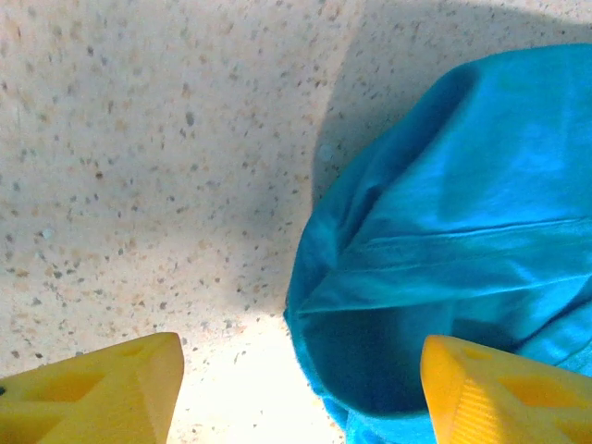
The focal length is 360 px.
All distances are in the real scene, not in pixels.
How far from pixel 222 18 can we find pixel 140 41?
0.04 meters

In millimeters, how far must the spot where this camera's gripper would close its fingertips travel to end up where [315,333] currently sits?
26

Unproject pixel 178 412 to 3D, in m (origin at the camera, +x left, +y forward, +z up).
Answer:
(0.050, 0.154, -0.082)

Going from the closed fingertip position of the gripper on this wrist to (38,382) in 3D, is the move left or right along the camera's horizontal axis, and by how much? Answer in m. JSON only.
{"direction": "left", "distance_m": 0.049}

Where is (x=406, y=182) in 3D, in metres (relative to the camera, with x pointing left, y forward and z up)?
(-0.033, 0.109, 0.012)

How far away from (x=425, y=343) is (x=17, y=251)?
0.14 metres

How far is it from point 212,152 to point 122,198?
1.57 inches

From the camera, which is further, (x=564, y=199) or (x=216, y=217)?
(x=216, y=217)

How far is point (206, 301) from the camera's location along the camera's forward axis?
0.15 metres

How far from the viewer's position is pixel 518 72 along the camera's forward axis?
12.1 cm

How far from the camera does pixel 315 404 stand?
0.18 m

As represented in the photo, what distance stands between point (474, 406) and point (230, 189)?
0.12 metres

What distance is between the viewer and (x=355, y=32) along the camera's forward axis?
17.4 centimetres

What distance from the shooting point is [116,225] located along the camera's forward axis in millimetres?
139

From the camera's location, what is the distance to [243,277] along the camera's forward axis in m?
0.16

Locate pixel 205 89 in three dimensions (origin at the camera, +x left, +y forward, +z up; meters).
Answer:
(0.037, 0.149, 0.055)

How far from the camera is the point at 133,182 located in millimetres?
141

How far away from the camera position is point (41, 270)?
0.429 ft

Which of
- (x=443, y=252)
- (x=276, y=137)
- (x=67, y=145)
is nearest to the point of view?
(x=443, y=252)

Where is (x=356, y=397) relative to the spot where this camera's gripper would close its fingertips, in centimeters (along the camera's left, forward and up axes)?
(-1.8, 1.9, -2.1)

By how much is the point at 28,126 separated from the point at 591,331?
0.684ft

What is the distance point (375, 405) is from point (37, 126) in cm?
14.9

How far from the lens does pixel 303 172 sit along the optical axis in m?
0.17

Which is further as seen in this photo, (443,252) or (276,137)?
(276,137)

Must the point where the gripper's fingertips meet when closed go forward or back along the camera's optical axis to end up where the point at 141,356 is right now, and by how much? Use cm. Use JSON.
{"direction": "back", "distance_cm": 1.8}

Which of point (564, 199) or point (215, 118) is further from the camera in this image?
point (215, 118)

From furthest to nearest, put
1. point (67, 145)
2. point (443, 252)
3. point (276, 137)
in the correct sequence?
point (276, 137), point (67, 145), point (443, 252)
